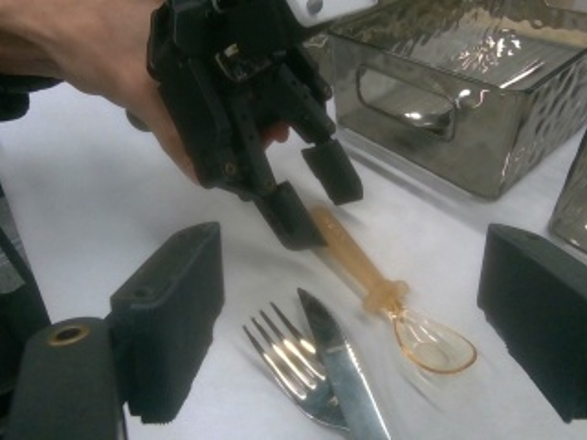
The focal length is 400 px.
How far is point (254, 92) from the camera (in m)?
0.219
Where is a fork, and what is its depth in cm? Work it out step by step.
Position in the image: (290, 358)
Edges: (279, 385), (318, 360)
Size in the image = sqrt((318 - 279)**2 + (385 - 360)**2) = 46 px
Real size ~ 2.1 cm
Distance from the camera = focal length * real size / size in the image = 400 * 2.1 / 46 = 18.3 cm
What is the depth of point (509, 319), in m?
0.089
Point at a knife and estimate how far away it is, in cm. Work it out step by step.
Position in the image: (332, 347)
Edges: (326, 371), (357, 358)
Size in the image = sqrt((357 - 326)**2 + (371 - 358)**2) = 34 px
Real size ~ 1.5 cm
Distance from the camera = focal length * real size / size in the image = 400 * 1.5 / 34 = 17.6 cm
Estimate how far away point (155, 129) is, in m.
0.201
